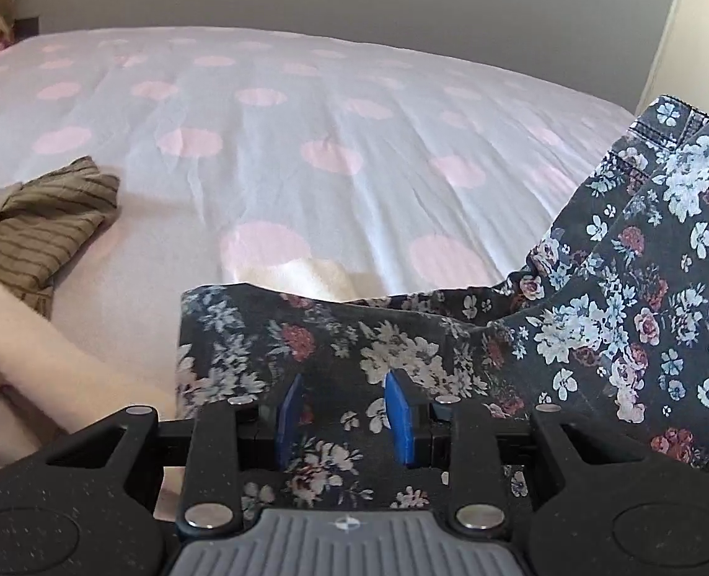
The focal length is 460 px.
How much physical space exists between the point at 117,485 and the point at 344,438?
0.478 ft

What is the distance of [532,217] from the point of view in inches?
17.60

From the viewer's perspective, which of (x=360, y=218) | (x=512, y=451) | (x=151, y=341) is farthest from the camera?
(x=360, y=218)

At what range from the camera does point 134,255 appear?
11.60 inches

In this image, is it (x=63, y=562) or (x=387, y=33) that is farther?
(x=387, y=33)

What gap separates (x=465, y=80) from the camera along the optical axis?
85.6 cm

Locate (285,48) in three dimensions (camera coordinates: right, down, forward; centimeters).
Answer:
(-13.0, -45.4, 78.6)

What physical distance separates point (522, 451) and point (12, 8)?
6.756 feet

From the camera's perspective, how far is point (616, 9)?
1576 millimetres

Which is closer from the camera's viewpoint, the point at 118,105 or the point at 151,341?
the point at 151,341

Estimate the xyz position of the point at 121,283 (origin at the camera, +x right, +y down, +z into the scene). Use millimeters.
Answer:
(-151, -2, 273)

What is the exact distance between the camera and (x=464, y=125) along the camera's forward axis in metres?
0.62

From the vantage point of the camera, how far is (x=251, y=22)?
1.48 meters

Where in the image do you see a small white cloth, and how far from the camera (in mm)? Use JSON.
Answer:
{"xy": [306, 274], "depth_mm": 307}

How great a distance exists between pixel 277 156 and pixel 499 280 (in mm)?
239

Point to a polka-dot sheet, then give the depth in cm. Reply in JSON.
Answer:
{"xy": [281, 116], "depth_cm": 51.1}

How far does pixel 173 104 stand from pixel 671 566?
1.907 ft

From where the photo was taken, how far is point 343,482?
0.19 metres

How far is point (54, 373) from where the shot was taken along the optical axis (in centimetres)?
16.3
